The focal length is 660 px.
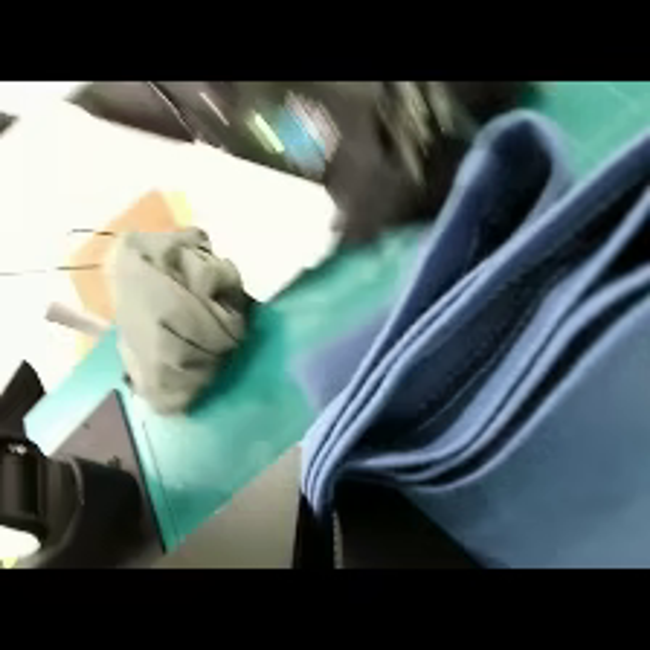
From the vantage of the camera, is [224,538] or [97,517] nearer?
[224,538]

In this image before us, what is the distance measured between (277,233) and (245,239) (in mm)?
43

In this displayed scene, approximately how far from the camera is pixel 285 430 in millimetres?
563

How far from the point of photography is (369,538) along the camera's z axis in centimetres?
11.7

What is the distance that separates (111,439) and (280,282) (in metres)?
0.262

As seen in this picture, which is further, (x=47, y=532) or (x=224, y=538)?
(x=47, y=532)

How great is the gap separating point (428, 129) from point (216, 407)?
12.06 inches

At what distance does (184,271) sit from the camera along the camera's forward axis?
598 mm

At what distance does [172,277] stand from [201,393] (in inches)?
4.88

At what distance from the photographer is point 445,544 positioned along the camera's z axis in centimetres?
11.2

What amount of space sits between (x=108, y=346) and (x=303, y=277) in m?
0.295

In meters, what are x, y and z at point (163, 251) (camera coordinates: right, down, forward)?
(-0.106, -0.099, 0.595)

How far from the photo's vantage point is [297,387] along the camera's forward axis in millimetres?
569

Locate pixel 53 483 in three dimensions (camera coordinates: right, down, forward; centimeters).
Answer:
(-20.5, 11.0, 59.8)

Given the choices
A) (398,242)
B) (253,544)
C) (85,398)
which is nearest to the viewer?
(253,544)

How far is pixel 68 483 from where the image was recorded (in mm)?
602

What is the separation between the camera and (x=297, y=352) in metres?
0.580

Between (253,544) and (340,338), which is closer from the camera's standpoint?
(253,544)

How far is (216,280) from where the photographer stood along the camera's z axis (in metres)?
0.610

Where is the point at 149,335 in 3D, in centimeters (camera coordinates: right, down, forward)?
(-12.0, -2.3, 60.1)

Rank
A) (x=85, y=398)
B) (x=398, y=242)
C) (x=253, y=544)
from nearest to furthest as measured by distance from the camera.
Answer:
(x=253, y=544)
(x=398, y=242)
(x=85, y=398)

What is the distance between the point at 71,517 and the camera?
0.591 meters

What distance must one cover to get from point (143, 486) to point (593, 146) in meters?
0.490
